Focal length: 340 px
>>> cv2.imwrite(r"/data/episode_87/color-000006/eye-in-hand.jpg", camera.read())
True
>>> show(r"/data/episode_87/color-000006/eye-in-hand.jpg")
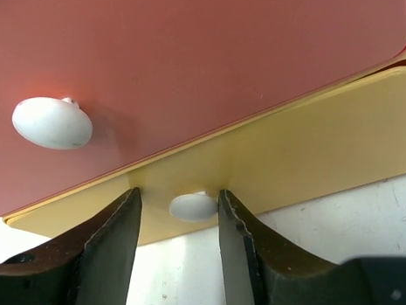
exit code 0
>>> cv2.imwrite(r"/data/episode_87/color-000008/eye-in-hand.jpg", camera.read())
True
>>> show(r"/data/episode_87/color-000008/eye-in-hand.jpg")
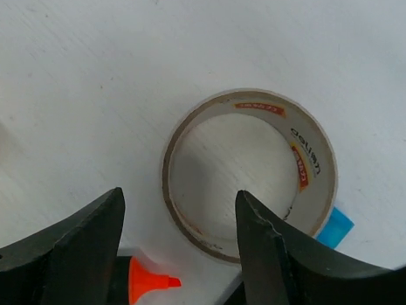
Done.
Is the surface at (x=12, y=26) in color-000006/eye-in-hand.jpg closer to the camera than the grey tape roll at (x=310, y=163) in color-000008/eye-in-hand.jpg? yes
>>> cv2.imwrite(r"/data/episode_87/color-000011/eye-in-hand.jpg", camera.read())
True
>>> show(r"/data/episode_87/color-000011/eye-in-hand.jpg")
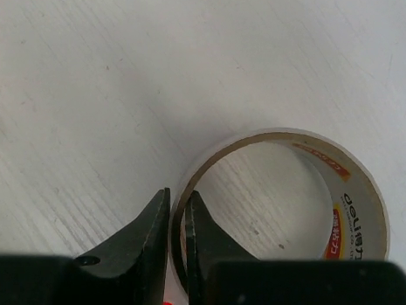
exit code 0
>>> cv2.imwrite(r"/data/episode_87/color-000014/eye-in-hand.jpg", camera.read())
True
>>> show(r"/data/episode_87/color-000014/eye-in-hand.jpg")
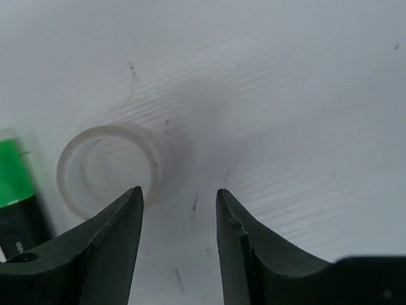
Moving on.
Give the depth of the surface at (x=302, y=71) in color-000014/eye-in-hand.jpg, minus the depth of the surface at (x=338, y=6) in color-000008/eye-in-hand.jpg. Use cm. -3.5 cm
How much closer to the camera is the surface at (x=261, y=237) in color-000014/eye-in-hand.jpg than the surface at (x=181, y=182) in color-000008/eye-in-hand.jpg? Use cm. 10.9 cm
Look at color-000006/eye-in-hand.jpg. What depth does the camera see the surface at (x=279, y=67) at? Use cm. 8.7 cm
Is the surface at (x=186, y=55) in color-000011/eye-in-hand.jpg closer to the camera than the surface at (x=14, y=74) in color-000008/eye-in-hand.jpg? yes
